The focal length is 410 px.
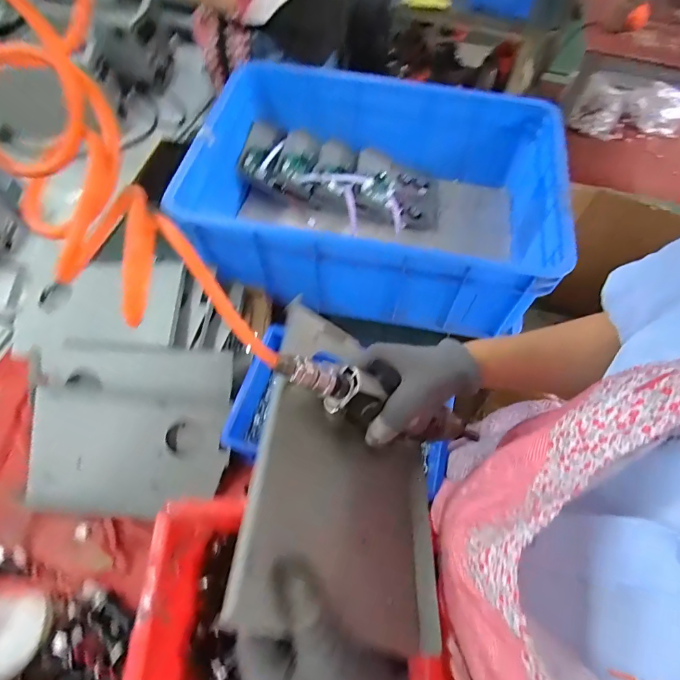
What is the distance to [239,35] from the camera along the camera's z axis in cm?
87.8

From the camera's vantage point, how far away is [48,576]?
0.539 meters

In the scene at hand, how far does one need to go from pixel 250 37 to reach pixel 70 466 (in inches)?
34.55

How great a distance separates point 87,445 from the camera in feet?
1.921

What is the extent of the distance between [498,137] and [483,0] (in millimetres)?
799

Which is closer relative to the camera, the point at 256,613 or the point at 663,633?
the point at 663,633

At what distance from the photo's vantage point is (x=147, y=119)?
1028 millimetres

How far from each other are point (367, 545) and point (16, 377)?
25.77 inches

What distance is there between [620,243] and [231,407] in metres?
1.077

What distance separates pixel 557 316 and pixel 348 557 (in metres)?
1.323

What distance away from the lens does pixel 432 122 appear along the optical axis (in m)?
0.825

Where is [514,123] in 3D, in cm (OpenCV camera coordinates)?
(32.9, -40.6, 78.0)

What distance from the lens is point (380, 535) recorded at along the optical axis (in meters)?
0.329

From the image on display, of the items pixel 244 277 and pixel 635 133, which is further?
pixel 635 133

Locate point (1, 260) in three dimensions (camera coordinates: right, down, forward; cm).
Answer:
(-62.9, -14.5, 79.2)

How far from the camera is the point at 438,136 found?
84.3 cm

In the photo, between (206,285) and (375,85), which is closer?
(206,285)

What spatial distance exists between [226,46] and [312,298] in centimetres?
59.8

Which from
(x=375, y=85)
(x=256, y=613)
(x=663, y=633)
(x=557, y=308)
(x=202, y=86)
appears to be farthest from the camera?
(x=557, y=308)

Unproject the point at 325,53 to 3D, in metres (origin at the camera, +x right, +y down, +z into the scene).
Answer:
(-0.034, -0.739, 1.095)

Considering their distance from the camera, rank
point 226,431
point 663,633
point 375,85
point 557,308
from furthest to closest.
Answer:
point 557,308
point 375,85
point 226,431
point 663,633

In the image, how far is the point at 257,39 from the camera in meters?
0.886

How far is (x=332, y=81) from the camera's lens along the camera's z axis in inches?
31.24
